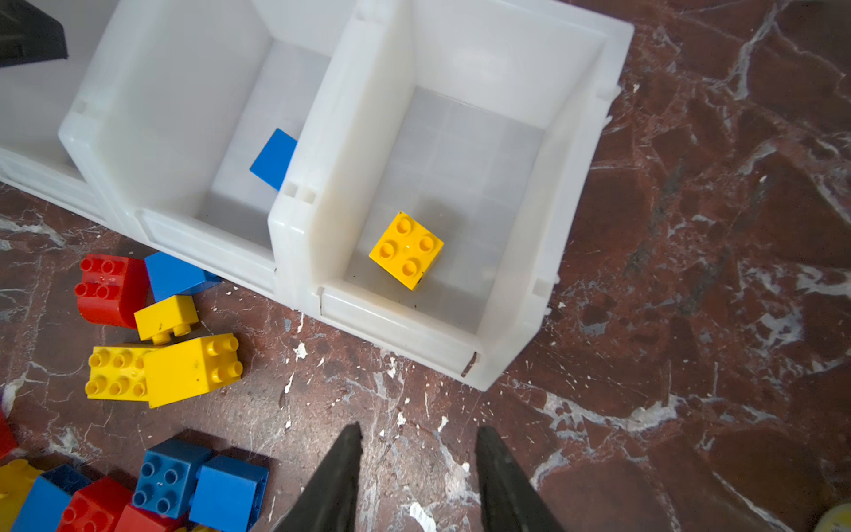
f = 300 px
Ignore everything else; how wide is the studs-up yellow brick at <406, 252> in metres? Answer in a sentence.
That'd be about 0.032 m.
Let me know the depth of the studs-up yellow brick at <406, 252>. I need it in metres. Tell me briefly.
About 0.172 m from the camera.
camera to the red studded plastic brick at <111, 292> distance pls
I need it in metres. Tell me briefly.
0.203 m or so.
